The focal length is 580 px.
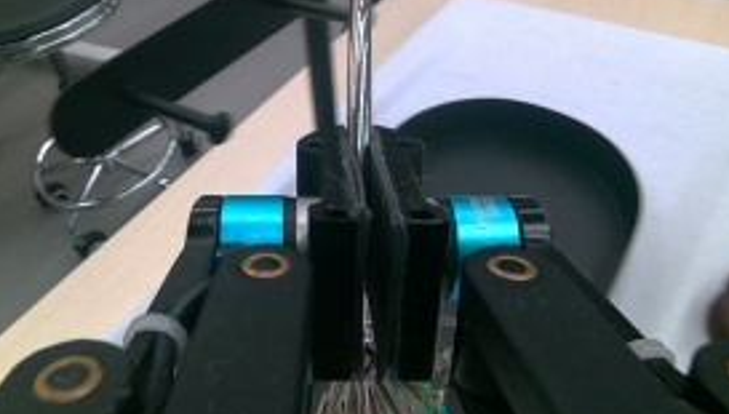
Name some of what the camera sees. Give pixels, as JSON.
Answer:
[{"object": "thin metal key ring", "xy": [359, 52]}]

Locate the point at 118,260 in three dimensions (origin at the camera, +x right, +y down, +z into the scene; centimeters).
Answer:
(-16.3, 3.6, 37.3)

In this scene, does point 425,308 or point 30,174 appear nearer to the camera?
point 425,308

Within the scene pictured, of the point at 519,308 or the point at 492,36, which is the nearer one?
the point at 519,308

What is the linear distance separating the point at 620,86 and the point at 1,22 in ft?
2.86

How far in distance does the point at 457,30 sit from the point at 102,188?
3.425 feet

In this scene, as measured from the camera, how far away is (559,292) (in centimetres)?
7.2

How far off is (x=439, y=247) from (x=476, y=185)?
0.31m

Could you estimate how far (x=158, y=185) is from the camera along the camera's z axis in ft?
4.20

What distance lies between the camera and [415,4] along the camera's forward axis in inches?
22.02

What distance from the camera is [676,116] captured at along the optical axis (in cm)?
41.8

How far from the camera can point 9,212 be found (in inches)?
49.52

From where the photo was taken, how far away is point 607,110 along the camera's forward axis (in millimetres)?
426

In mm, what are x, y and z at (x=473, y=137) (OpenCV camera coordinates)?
(75, -49, 410)

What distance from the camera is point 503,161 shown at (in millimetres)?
395

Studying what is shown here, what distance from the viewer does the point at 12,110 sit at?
151.6 cm

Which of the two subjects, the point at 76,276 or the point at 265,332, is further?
the point at 76,276

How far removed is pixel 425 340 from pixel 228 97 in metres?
1.53
